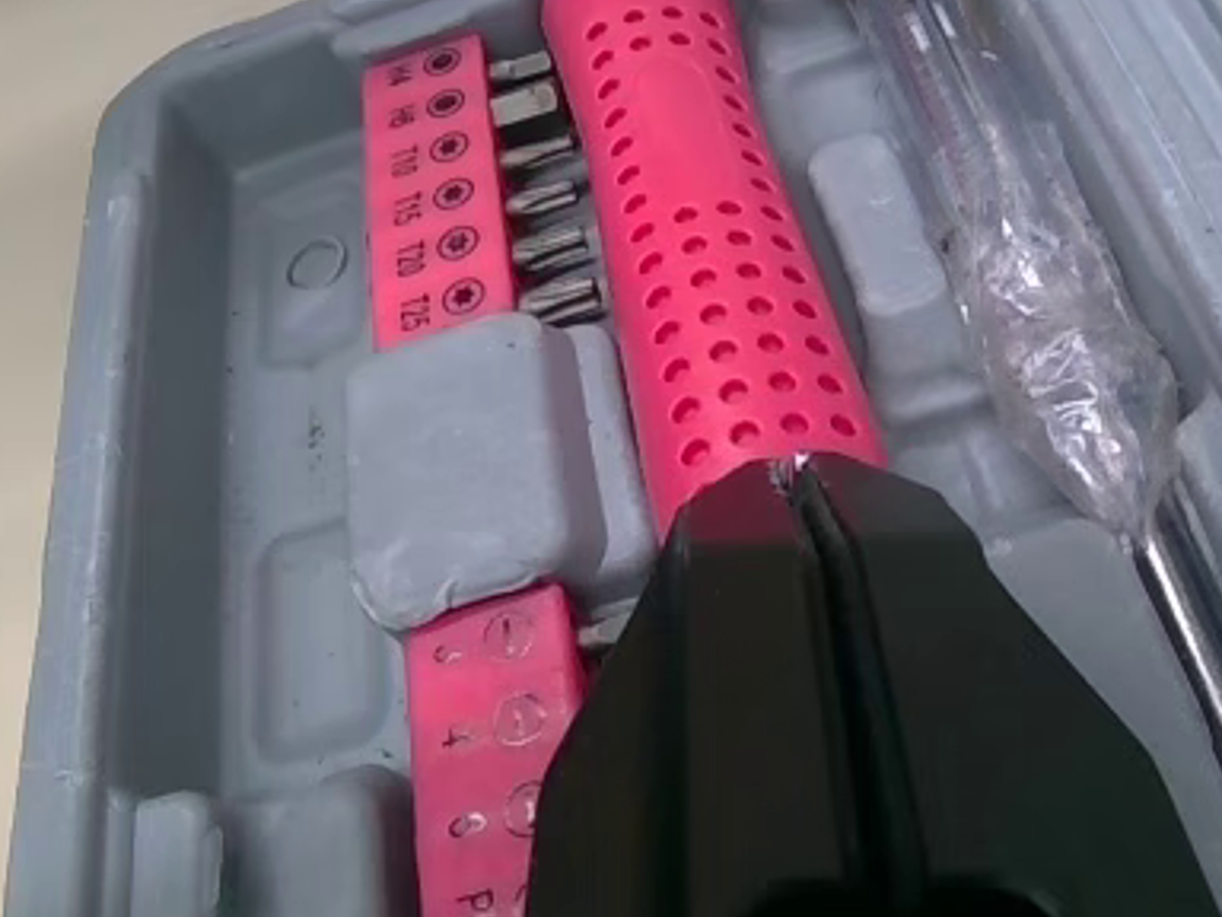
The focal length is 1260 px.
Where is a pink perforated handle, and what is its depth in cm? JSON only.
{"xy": [739, 364], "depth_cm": 11.5}
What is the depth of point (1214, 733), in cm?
9.4
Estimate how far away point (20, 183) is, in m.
0.188
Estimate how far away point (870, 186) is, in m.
0.131
